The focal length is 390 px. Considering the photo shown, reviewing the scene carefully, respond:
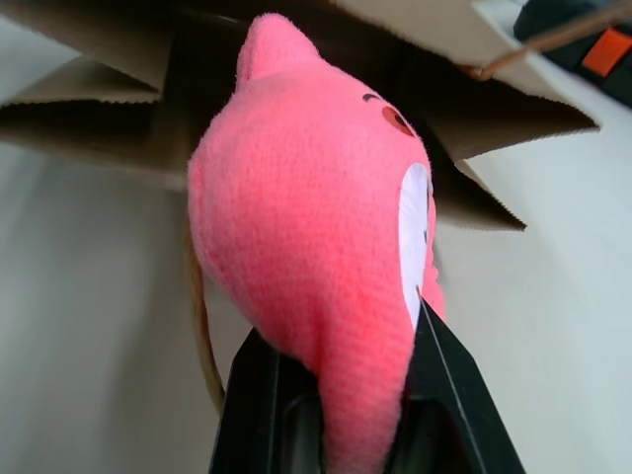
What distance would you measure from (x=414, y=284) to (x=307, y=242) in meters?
0.019

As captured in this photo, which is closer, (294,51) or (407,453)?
(407,453)

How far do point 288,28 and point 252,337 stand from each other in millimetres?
77

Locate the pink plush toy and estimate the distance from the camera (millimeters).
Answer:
(316, 228), 54 millimeters

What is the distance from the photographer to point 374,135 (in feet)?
0.211

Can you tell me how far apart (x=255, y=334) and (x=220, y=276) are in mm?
13

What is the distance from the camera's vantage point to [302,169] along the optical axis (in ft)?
0.187

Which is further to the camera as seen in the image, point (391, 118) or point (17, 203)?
point (17, 203)

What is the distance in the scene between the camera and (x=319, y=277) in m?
0.054

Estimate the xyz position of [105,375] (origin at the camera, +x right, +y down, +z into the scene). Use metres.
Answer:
(-0.074, 0.050, 0.139)

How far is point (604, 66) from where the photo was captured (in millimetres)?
431

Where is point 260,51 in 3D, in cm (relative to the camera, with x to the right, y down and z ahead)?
(-1.2, -4.1, 8.7)

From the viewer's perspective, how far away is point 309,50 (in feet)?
0.302

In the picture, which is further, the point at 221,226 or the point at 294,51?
the point at 294,51

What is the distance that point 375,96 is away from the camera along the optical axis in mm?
79

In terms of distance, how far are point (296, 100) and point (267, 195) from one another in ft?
0.065

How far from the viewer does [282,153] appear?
58 millimetres

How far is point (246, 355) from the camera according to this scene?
0.063 meters
